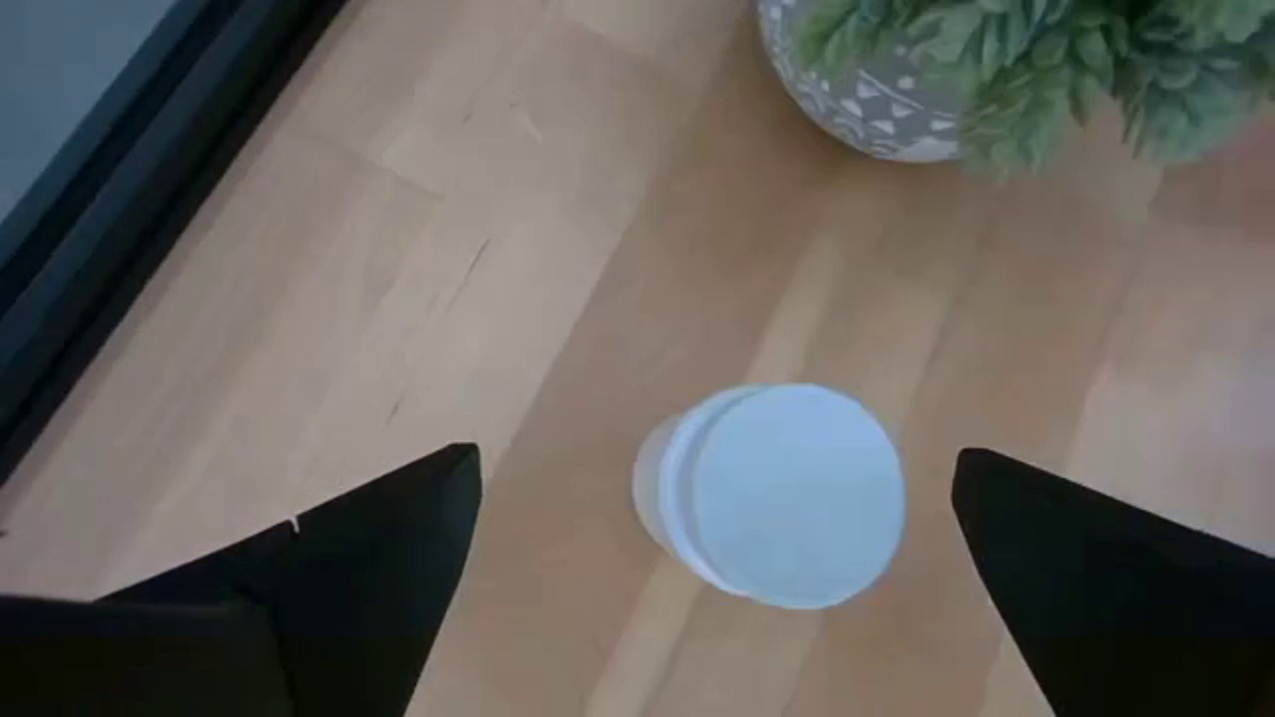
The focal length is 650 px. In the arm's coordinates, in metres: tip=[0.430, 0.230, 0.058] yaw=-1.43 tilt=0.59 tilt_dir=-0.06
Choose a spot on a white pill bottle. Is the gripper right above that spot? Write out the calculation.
White pill bottle: at (787, 500)
Spot straight below the gripper: (703, 476)
Error right in the image ≈ 0.012 m
Error up in the image ≈ -0.004 m
Image right, in the arm's axes = (cos(yaw), sin(yaw)) = (cos(-1.43), sin(-1.43)) = (0.140, -0.990)
Image up, in the arm's axes = (-sin(yaw), cos(yaw)) = (0.990, 0.140)
Move = error right × image right + error up × image up = 0.012 × (0.140, -0.990) + (-0.004) × (0.990, 0.140) = (-0.002, -0.012) m
Target = tip + move = (0.430, 0.230) + (-0.002, -0.012) = (0.428, 0.218) m
Length of the move = √((-0.002)² + (-0.012)²) = 0.012 m
Lined up (within 0.02 m)? 0.012 < 0.02, so yes
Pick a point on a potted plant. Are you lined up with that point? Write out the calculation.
Potted plant: at (997, 70)
Spot straight below the gripper: (703, 476)
Error right in the image ≈ 0.055 m
Error up in the image ≈ 0.074 m
Image right, in the arm's axes = (cos(yaw), sin(yaw)) = (cos(-1.43), sin(-1.43)) = (0.140, -0.990)
Image up, in the arm's axes = (-sin(yaw), cos(yaw)) = (0.990, 0.140)
Move = error right × image right + error up × image up = 0.055 × (0.140, -0.990) + 0.074 × (0.990, 0.140) = (0.081, -0.044) m
Target = tip + move = (0.430, 0.230) + (0.081, -0.044) = (0.511, 0.186) m
Length of the move = √(0.081² + (-0.044)²) = 0.092 m
Lined up (within 0.02 m)? 0.092 ≥ 0.02, so no
